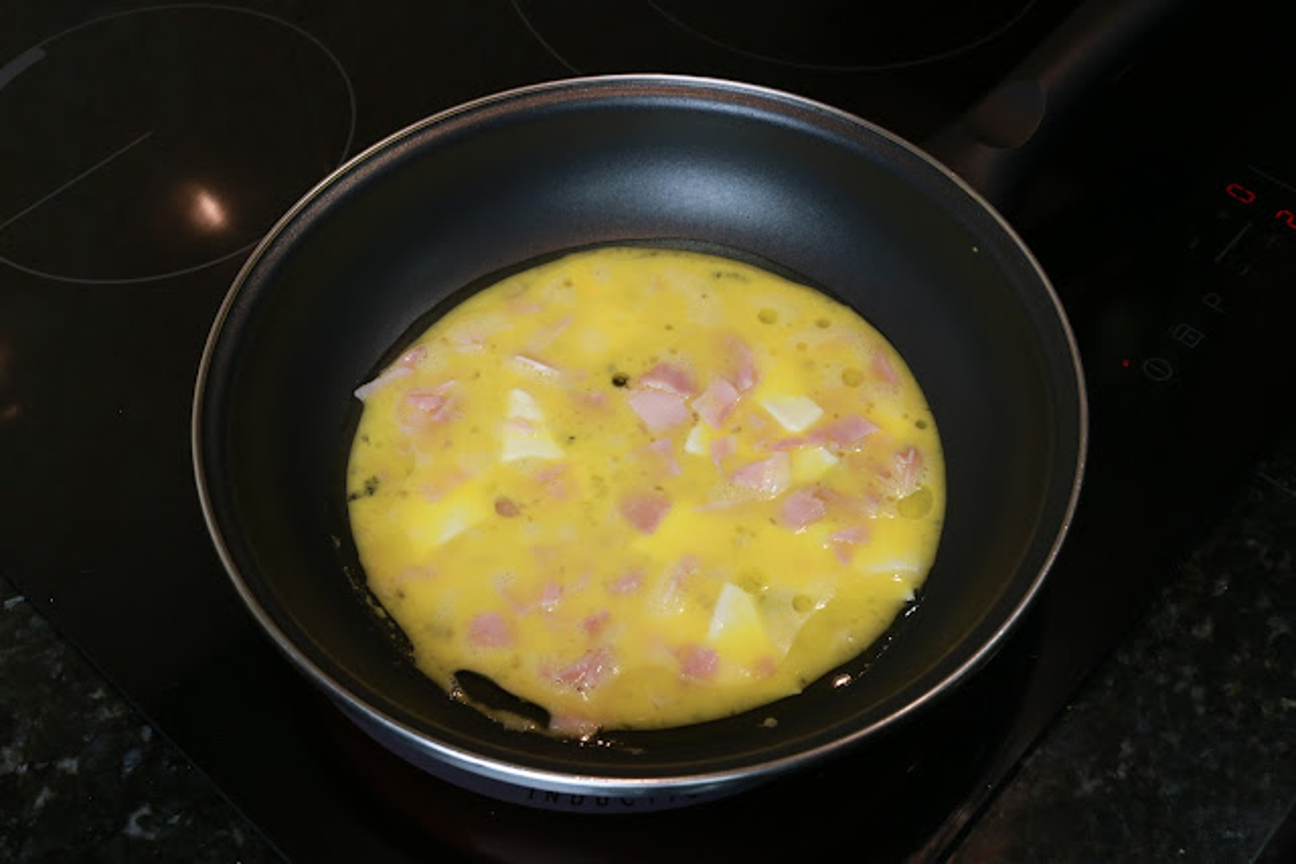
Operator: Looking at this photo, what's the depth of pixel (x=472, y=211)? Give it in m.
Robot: Roughly 0.565 m
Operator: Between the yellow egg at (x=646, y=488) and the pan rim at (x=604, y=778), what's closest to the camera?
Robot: The pan rim
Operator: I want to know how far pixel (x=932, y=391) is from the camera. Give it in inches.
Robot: Roughly 21.4 in
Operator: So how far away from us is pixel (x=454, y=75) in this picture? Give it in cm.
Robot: Roughly 61.9 cm
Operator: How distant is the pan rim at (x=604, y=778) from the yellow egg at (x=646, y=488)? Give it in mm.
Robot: Roughly 126 mm
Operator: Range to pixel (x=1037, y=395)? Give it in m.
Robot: Roughly 0.495 m
